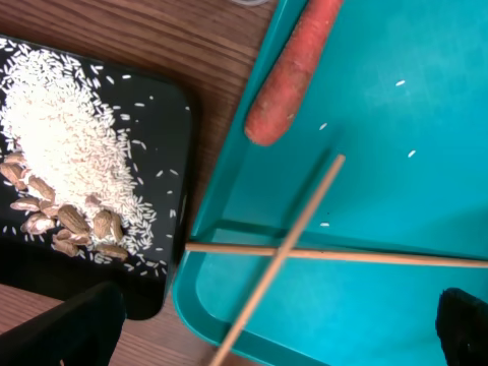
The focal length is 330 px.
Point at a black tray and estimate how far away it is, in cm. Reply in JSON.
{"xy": [6, 259], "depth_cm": 27.5}
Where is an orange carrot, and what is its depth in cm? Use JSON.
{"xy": [275, 108], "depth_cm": 20.5}
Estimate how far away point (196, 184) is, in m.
0.259
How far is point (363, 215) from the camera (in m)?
0.248
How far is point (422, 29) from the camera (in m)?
0.204
